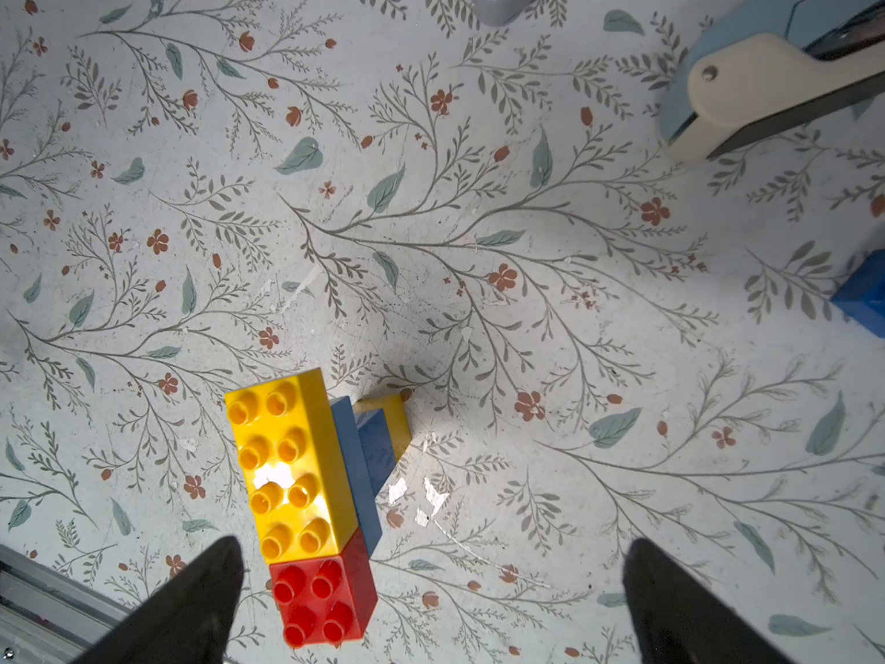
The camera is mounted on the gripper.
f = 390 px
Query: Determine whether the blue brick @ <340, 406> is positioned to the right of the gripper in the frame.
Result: nope
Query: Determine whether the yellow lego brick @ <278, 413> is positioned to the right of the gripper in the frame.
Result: nope
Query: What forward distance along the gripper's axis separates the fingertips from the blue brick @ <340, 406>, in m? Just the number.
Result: 0.075
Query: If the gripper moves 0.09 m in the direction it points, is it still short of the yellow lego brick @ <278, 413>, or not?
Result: nope
